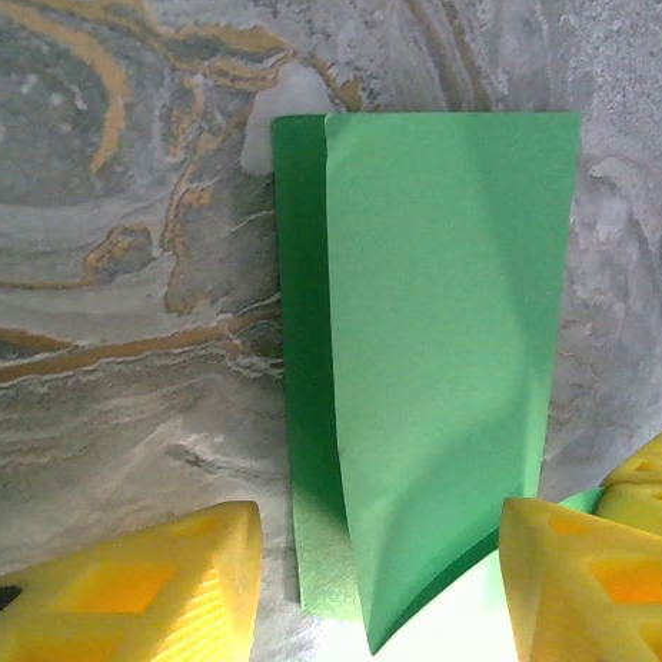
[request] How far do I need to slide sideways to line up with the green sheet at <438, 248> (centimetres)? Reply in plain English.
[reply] I need to move sideways to line up with the green sheet at <438, 248>, and the move is 1.1 cm to the right.
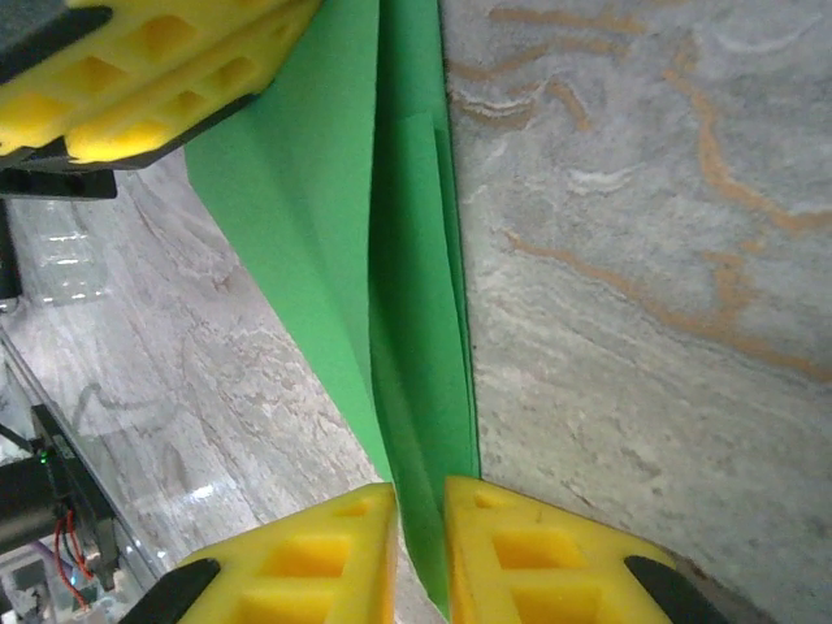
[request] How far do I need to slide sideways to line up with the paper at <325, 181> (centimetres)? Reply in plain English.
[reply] I need to move sideways to line up with the paper at <325, 181>, and the move is 1.9 cm to the left.
